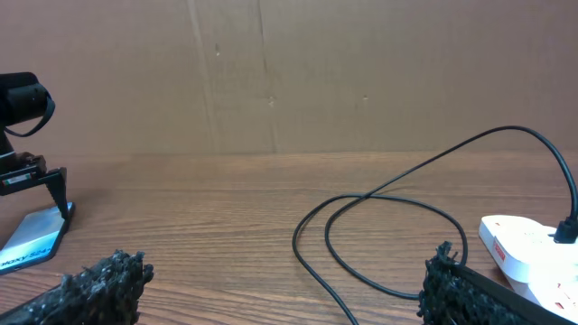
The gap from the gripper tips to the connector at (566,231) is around 29.6 cm.
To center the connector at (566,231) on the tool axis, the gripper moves 24.6 cm to the right and 9.1 cm down.
